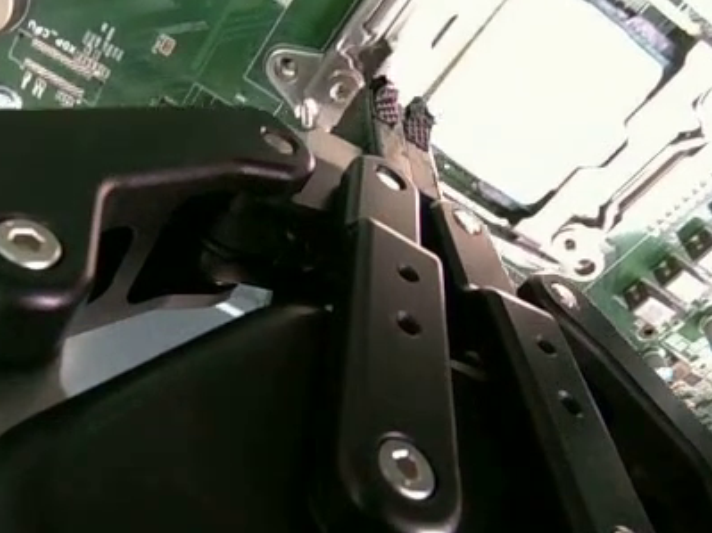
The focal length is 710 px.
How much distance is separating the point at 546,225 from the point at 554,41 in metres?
0.05

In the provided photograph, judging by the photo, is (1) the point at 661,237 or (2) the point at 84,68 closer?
(2) the point at 84,68

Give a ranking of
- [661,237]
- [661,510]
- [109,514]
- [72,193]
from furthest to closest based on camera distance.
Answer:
[661,237] > [661,510] > [72,193] > [109,514]

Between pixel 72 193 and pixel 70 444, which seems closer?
pixel 70 444

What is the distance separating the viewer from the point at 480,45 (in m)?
0.15

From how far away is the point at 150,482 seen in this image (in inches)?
2.48

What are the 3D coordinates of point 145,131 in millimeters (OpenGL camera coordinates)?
(-30, 19, -101)

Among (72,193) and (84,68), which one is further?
(84,68)

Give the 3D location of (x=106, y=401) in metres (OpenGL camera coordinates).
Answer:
(-0.025, -0.013, -0.068)

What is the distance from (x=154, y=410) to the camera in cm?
7.0

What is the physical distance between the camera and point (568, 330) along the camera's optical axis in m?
0.12

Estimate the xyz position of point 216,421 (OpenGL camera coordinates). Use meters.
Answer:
(-0.015, -0.016, -0.073)

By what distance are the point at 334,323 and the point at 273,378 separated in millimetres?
13

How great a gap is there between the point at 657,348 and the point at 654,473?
110mm

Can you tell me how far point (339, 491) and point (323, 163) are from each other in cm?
7.9

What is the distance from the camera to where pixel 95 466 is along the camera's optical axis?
62mm

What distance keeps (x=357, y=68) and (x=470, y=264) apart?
5.8 cm

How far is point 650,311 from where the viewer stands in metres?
0.19

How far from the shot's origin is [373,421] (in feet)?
0.24

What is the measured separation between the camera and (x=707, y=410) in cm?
22.4

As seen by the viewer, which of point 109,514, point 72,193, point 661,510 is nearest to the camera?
point 109,514

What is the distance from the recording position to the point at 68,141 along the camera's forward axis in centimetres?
9.0

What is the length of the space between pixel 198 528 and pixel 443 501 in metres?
0.02
